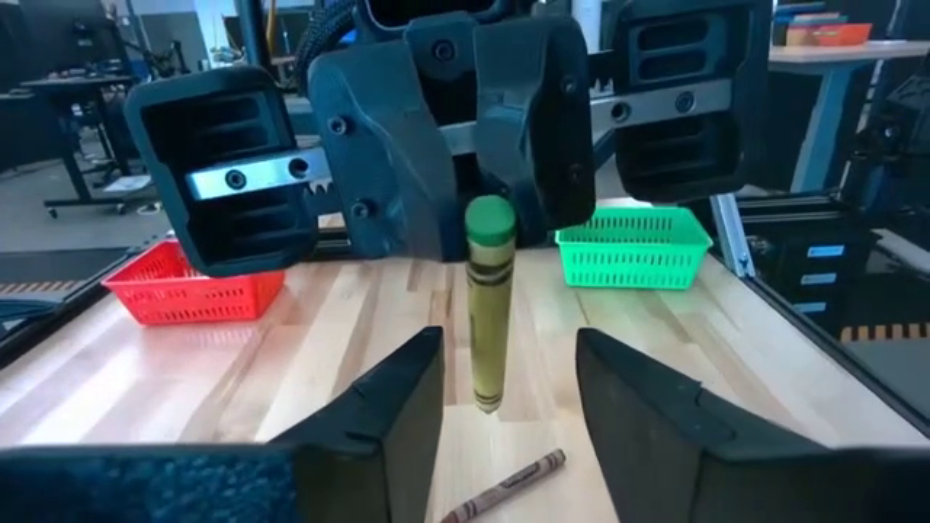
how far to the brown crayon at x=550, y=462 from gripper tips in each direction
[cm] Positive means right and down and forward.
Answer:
[4, 16, 14]
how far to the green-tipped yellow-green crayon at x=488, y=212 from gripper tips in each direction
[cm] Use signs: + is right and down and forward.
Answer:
[-1, -4, -2]
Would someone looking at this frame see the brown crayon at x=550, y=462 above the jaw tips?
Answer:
no
